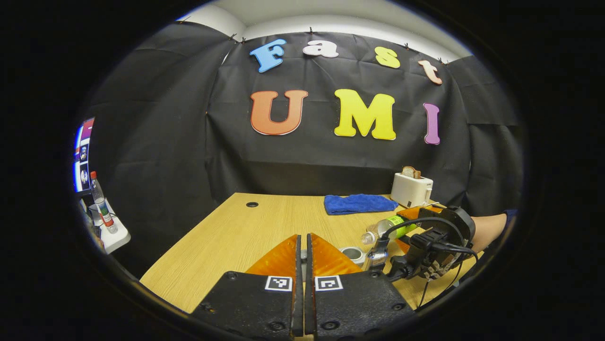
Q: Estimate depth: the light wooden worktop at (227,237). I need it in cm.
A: 35.3 cm
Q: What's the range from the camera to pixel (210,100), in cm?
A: 65.0 cm
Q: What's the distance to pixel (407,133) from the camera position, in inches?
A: 25.1 in
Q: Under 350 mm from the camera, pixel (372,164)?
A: no
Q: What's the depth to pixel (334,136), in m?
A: 0.687 m
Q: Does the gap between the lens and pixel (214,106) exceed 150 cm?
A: no
